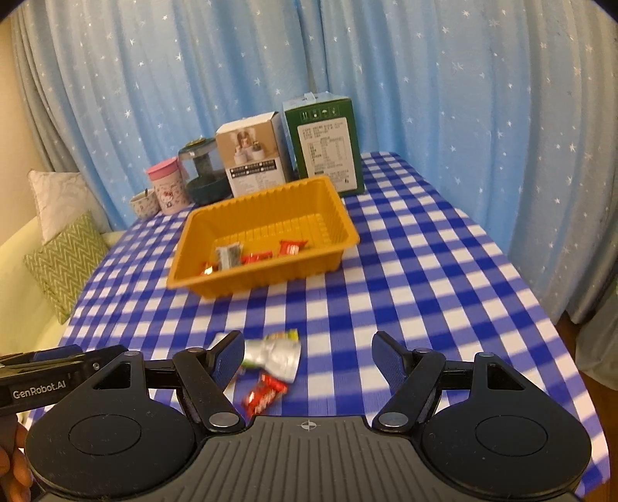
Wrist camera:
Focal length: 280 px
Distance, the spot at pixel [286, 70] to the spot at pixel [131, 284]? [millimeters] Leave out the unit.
649
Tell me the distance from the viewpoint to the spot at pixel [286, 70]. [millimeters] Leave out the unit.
642
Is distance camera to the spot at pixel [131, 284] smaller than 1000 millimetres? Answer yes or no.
Yes.
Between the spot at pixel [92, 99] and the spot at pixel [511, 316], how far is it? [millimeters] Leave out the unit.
1566
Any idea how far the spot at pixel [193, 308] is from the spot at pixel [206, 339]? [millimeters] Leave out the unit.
73
